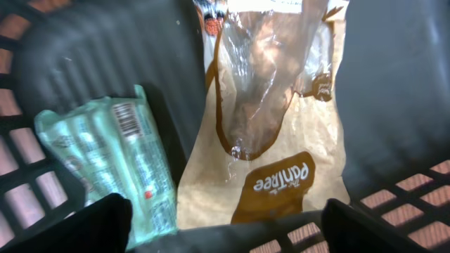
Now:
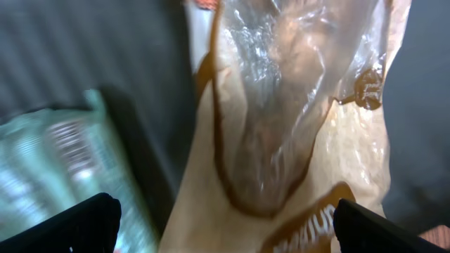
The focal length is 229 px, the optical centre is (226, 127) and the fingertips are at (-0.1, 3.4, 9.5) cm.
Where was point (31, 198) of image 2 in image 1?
[98, 152]
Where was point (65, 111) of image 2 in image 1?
[119, 98]
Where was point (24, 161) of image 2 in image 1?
[96, 127]
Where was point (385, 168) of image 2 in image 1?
[340, 146]
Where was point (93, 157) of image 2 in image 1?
[137, 127]
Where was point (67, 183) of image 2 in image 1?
[120, 142]
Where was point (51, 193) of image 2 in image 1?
[111, 149]
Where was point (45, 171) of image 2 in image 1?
[108, 134]
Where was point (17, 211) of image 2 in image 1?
[90, 159]
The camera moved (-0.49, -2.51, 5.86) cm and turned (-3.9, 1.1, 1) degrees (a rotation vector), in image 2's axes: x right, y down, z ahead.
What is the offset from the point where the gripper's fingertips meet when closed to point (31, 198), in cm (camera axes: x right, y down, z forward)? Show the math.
Match in image 1: (98, 152)
Lens distortion: small
Without the rotation = (98, 152) rotated by (3.9, -1.1, -1) degrees = (93, 139)
Shift in x = 93 - 31 = 62 px
Pixels from centre = 93 - 226 = -133 px
Depth = (focal length * move right - pixels from centre * move ahead) / shift = (229 * (-0.49) - (-133) * 5.86) / 62 = (-112.21 - (-779.38)) / 62 = 667.17 / 62 = 10.8 cm
Right of the camera = (x - centre x) * depth / focal length = (31 - 226) * 10.8 / 229 = -9.2 cm
Down from the camera = (y - centre y) * depth / focal length = (198 - 127) * 10.8 / 229 = 3.3 cm
From the fingertips = (right, down, depth) - fingertips = (-9.2, 3.3, 10.8) - (-0.1, 3.4, 9.5) = (-9.1, -0.1, 1.3) cm
Between the fingers? no
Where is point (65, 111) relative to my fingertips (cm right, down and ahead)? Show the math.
Match in image 1: (119, 98)
Lens distortion: small
Without the rotation = (119, 98) rotated by (3.9, -1.1, -1) degrees = (112, 84)
Shift in x = 112 - 65 = 47 px
Pixels from centre = 112 - 226 = -114 px
Depth = (focal length * move right - pixels from centre * move ahead) / shift = (229 * (-0.49) - (-114) * 5.86) / 47 = (-112.21 - (-668.04)) / 47 = 555.83 / 47 = 11.8 cm
Right of the camera = (x - centre x) * depth / focal length = (65 - 226) * 11.8 / 229 = -8.3 cm
Down from the camera = (y - centre y) * depth / focal length = (111 - 127) * 11.8 / 229 = -0.8 cm
From the fingertips = (right, down, depth) - fingertips = (-8.3, -0.8, 11.8) - (-0.1, 3.4, 9.5) = (-8.2, -4.2, 2.3) cm
Between the fingers? no
